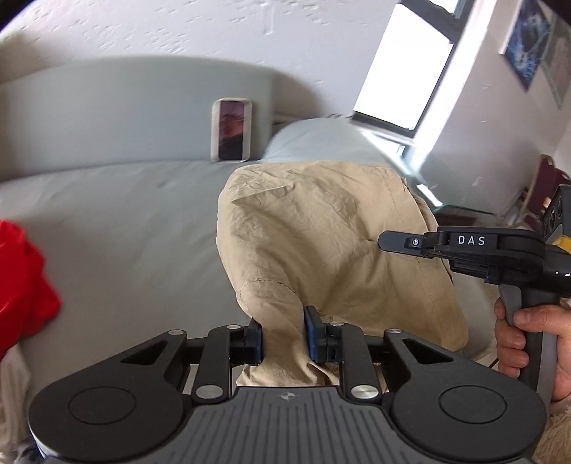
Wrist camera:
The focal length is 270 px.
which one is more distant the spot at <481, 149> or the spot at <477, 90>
the spot at <481, 149>
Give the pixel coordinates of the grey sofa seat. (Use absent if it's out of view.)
<125, 221>
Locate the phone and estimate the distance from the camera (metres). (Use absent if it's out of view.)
<232, 130>, 0.603 meters
